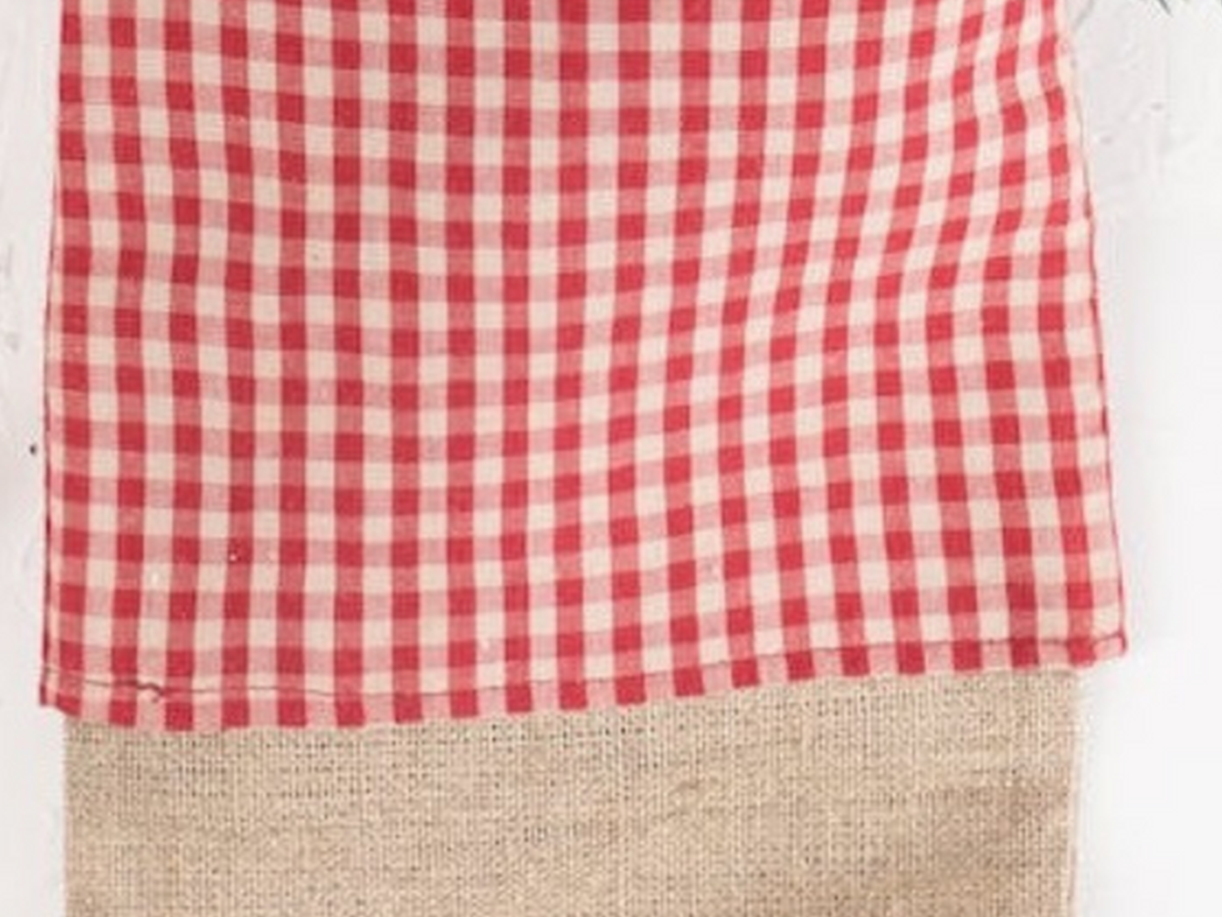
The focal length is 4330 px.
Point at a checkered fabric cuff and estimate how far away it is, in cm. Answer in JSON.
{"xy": [562, 312], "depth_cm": 40.4}
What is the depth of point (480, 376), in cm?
40.5
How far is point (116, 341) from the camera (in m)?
0.398
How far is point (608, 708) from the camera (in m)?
0.413
